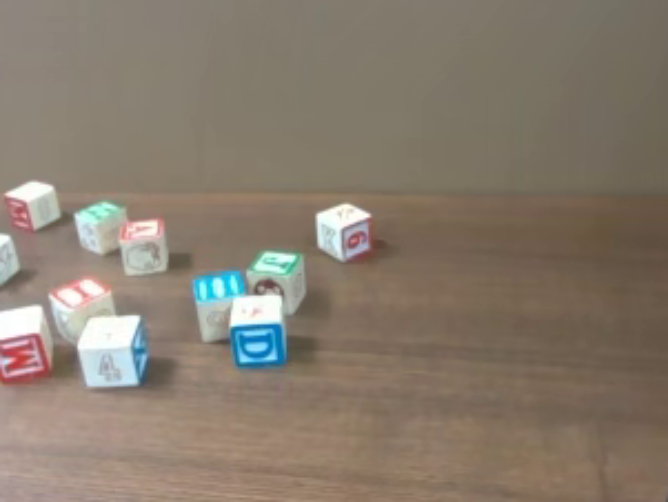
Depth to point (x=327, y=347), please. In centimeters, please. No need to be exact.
The range from the camera to point (x=327, y=347) is 44 centimeters.
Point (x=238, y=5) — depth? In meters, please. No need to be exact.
Along the camera's viewing axis, point (x=238, y=5) is 0.57 meters out.
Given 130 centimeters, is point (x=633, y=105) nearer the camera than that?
yes
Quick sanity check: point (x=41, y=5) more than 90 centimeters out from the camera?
no
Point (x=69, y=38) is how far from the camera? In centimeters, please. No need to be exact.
Seen from the camera, point (x=69, y=38) lies at a depth of 61 centimeters.
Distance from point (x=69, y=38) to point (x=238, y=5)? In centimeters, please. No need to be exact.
Measured in 3D, the distance from point (x=238, y=5) to point (x=69, y=38) is 15 centimeters.
